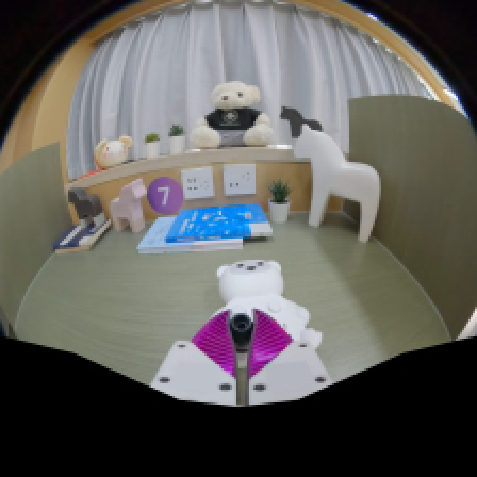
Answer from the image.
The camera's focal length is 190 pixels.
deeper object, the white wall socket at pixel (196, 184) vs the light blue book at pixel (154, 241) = the white wall socket
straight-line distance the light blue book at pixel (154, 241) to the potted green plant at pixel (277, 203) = 32.7cm
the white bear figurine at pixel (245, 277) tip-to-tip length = 8.0cm
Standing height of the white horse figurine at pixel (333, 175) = 23.2cm
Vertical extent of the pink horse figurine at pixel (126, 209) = 13.3cm
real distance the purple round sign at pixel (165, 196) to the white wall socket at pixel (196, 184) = 10.6cm
